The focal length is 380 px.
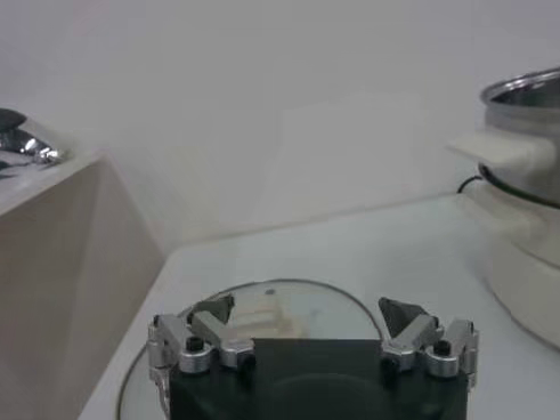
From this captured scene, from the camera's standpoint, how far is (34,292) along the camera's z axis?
0.79m

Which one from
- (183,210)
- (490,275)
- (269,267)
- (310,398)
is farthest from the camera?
(183,210)

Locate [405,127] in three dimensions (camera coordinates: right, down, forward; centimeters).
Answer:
(21.3, -14.1, 63.0)

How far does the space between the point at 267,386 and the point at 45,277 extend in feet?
2.63

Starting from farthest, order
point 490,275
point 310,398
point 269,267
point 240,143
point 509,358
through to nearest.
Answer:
point 240,143
point 269,267
point 490,275
point 509,358
point 310,398

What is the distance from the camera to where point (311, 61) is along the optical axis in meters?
0.59

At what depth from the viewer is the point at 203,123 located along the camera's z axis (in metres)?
0.64

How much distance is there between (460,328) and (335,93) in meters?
0.51

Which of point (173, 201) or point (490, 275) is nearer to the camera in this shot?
point (490, 275)

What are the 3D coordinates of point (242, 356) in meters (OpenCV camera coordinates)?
(-0.015, 0.057, 0.146)

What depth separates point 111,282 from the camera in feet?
2.55

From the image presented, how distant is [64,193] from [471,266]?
0.69 metres

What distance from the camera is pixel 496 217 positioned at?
0.32 m

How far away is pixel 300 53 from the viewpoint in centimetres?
59.1

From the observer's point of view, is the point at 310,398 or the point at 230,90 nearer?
the point at 310,398

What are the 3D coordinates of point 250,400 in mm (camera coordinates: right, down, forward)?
(-10, 64, 127)

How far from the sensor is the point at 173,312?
1.743ft

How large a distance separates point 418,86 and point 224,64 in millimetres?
316

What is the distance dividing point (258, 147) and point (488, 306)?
0.42 m

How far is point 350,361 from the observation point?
14.9 centimetres

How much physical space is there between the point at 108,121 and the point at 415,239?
544 mm

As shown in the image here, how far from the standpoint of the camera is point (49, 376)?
2.891 ft

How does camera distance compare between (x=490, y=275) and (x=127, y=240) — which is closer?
(x=490, y=275)
